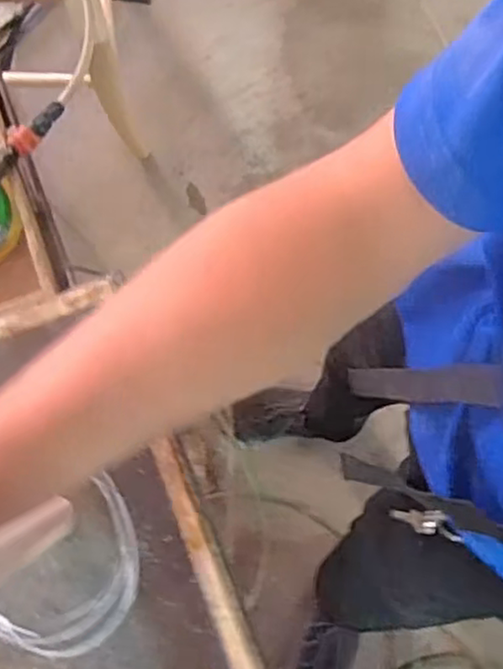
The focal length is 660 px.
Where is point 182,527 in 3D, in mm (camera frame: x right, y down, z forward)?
(-61, 164, 588)

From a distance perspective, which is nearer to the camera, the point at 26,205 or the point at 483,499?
the point at 483,499

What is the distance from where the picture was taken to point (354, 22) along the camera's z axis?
1502 millimetres

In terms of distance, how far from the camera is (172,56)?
1.446 meters

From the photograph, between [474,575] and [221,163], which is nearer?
[474,575]

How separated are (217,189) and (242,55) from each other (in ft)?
1.180

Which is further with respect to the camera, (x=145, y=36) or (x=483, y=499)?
(x=145, y=36)

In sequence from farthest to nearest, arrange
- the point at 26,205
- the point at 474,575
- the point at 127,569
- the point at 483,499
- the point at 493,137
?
the point at 26,205 > the point at 127,569 > the point at 474,575 > the point at 483,499 > the point at 493,137

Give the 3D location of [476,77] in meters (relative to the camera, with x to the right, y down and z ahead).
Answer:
(0.072, -0.083, 0.211)

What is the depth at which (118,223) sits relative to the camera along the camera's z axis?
4.222 feet

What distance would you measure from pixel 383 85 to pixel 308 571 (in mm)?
1058

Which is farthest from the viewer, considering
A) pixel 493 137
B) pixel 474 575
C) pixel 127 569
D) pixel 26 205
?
pixel 26 205

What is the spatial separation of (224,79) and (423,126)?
4.384ft

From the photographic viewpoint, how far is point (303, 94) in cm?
146.3

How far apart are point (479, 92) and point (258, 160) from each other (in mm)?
1237

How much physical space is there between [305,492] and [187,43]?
3.330 feet

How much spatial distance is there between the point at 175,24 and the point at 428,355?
1.281 meters

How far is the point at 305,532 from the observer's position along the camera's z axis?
1.305 meters

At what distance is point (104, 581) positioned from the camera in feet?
1.895

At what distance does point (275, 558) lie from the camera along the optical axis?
50.64 inches

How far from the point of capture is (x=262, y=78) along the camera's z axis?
146.5 cm

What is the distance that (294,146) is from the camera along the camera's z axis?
1.434 m

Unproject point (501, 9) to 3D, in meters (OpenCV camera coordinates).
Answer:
(0.081, -0.106, 0.211)
